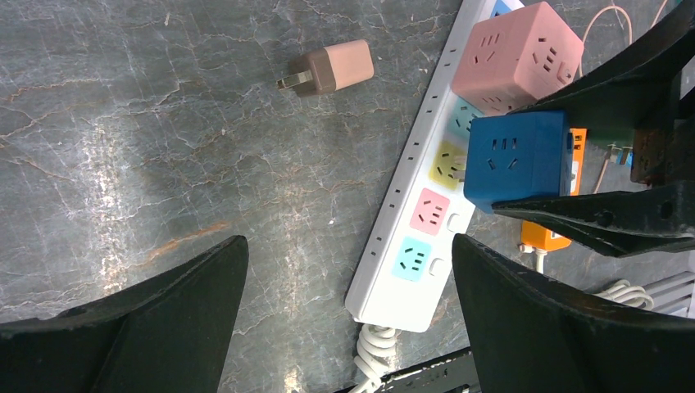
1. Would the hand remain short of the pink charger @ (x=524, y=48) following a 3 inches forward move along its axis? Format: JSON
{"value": true}
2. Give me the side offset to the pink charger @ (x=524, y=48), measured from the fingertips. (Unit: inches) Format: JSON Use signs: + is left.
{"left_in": -4.5}
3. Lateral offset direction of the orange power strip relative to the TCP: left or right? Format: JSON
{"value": "right"}
